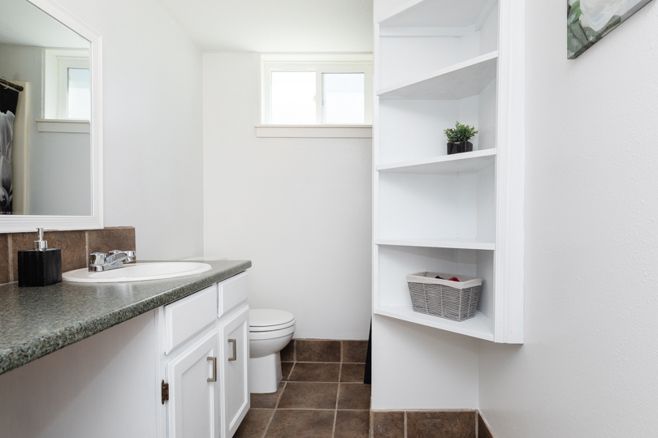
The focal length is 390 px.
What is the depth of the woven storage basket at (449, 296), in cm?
166.2
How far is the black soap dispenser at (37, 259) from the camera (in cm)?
126.6
